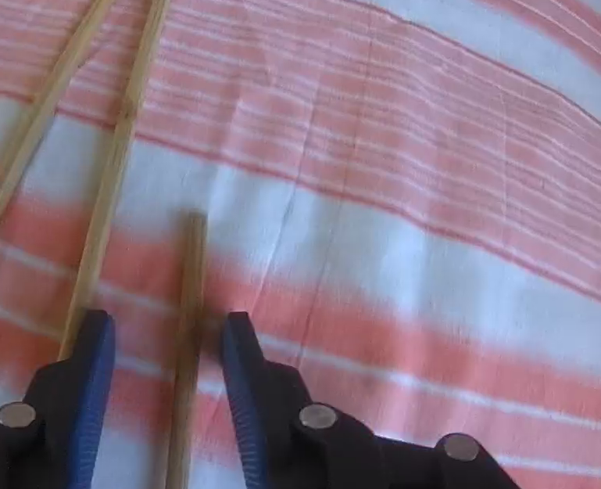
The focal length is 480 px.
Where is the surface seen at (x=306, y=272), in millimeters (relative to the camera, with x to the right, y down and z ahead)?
(2, 8, 135)

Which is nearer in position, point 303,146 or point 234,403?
point 234,403

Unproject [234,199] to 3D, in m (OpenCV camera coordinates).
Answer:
(-0.019, -0.013, 0.136)

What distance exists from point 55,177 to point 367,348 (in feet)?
0.334

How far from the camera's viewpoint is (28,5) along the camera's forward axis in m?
0.135

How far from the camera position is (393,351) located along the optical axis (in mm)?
135

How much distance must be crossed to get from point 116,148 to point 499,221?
0.413 ft

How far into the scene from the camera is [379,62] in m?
0.160

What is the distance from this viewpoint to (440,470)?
7.7cm

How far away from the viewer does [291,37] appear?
15.5 centimetres

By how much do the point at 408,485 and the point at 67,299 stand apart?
96 millimetres

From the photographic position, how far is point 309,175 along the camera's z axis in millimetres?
143

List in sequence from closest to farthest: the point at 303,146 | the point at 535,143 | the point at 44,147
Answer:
1. the point at 44,147
2. the point at 303,146
3. the point at 535,143

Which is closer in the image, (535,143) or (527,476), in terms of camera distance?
(527,476)

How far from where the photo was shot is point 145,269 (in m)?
0.125

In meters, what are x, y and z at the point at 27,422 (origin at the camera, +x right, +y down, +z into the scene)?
(-0.045, 0.032, 0.069)

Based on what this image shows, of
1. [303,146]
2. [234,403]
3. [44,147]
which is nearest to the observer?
[234,403]

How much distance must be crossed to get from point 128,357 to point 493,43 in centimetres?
18.0

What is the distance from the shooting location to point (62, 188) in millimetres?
124

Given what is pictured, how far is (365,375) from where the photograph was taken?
0.131 metres

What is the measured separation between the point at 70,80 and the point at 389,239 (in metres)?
0.110
